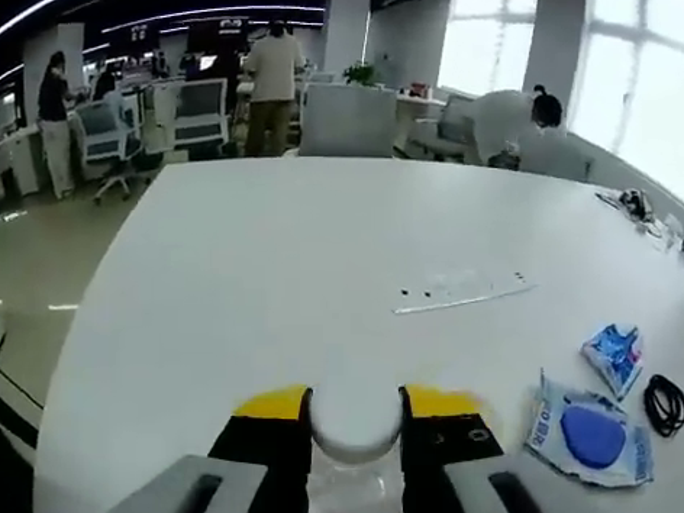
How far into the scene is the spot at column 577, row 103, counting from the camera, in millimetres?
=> I'd estimate 1903 millimetres.
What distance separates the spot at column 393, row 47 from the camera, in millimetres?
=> It's about 4907 millimetres away.
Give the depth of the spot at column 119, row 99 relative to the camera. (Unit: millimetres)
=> I'd estimate 1834 millimetres.
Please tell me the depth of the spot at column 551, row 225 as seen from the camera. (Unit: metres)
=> Looks like 0.68 metres.
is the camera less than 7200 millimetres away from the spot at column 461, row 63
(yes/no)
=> yes
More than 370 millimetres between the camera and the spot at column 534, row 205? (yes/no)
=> yes
